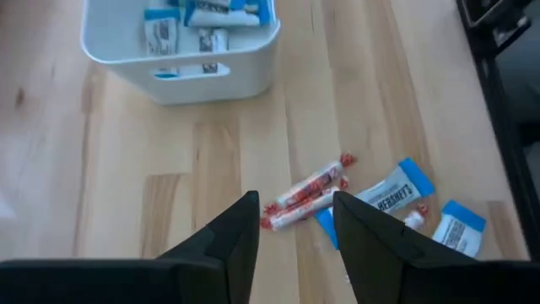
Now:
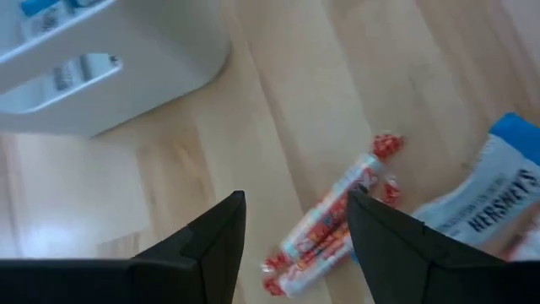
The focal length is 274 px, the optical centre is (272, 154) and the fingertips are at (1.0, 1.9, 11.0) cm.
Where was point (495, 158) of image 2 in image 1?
[396, 176]
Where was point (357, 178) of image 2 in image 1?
[328, 171]
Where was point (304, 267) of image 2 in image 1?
[287, 212]
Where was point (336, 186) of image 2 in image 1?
[315, 173]
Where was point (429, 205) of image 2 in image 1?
[361, 193]
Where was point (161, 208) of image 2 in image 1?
[202, 163]
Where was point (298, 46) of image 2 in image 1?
[311, 93]
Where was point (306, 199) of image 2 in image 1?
[295, 177]
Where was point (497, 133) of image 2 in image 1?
[401, 165]
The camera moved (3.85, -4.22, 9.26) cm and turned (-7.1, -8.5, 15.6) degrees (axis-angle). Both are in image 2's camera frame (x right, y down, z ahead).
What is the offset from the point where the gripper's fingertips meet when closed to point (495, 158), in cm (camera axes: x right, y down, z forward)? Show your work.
Same point in image 1: (396, 176)
Lens distortion: small
Without the rotation = (396, 176) rotated by (7.1, 8.5, -15.6) degrees = (446, 100)
Parallax in y = 100 - 158 = -58 px
Pixels from centre = 100 - 154 = -54 px
Depth = (focal length * move down - pixels from centre * move ahead) / parallax = (274 * (-4.22) - (-54) * 9.26) / (-58) = (-1156.28 - (-500.04)) / (-58) = -656.24 / (-58) = 11.3 cm
Right of the camera = (x - centre x) * depth / focal length = (495 - 272) * 11.3 / 274 = 9.2 cm
Down from the camera = (y - centre y) * depth / focal length = (158 - 154) * 11.3 / 274 = 0.2 cm
Offset = (right, down, depth) - fingertips = (9.2, 0.2, 11.3) - (1.0, 1.9, 11.0) = (8.2, -1.7, 0.3) cm
Between the fingers? no
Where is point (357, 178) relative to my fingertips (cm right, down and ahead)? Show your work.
Same point in image 1: (328, 171)
Lens distortion: small
Without the rotation = (328, 171) rotated by (7.1, 8.5, -15.6) degrees = (370, 115)
Parallax in y = 115 - 178 = -63 px
Pixels from centre = 115 - 154 = -39 px
Depth = (focal length * move down - pixels from centre * move ahead) / parallax = (274 * (-4.22) - (-39) * 9.26) / (-63) = (-1156.28 - (-361.14)) / (-63) = -795.14 / (-63) = 12.6 cm
Right of the camera = (x - centre x) * depth / focal length = (357 - 272) * 12.6 / 274 = 3.9 cm
Down from the camera = (y - centre y) * depth / focal length = (178 - 154) * 12.6 / 274 = 1.1 cm
Offset = (right, down, depth) - fingertips = (3.9, 1.1, 12.6) - (1.0, 1.9, 11.0) = (2.9, -0.8, 1.6) cm
Between the fingers? no
